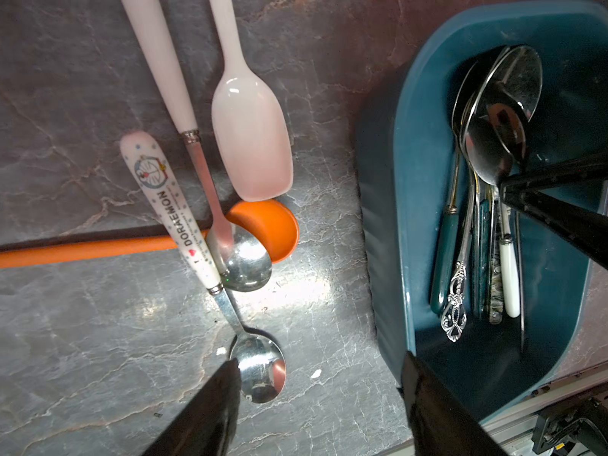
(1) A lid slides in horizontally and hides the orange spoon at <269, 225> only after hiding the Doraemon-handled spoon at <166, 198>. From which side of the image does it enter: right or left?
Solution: left
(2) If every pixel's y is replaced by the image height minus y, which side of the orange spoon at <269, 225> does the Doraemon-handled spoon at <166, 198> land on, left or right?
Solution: left
